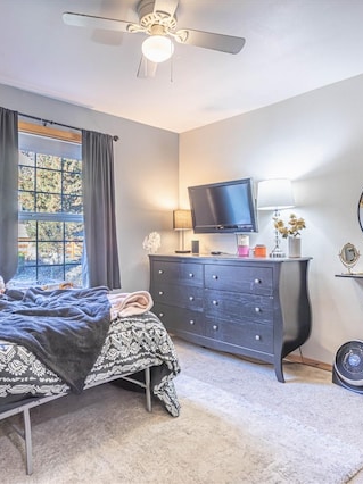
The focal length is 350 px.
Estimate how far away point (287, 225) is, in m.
3.238
